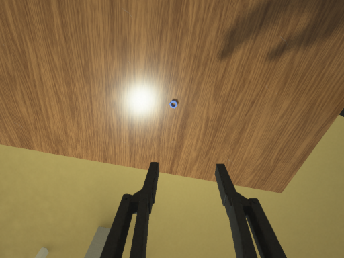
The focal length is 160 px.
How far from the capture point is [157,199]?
1.713m

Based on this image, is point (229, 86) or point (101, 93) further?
point (101, 93)

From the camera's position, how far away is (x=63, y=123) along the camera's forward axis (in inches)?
16.57

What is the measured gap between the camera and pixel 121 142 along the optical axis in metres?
0.436

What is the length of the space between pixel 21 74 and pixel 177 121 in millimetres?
369

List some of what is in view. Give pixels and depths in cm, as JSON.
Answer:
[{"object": "nut", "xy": [173, 106], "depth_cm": 36.9}]

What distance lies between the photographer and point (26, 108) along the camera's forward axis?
40.8 centimetres

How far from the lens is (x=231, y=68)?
326mm

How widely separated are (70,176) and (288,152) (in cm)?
185.2

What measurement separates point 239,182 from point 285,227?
1.907 m

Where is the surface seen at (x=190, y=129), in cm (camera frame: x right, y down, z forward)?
(4.7, 0.1, 40.0)

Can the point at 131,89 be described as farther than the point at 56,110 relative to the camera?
No

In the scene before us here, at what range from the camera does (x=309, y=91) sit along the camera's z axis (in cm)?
33.4

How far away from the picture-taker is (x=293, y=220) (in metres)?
1.701

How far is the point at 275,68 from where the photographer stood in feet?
1.048

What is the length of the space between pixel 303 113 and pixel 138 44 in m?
0.383

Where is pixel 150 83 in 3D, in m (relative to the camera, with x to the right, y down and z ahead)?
(-0.047, -0.100, 0.352)

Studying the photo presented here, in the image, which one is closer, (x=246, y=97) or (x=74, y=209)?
(x=246, y=97)
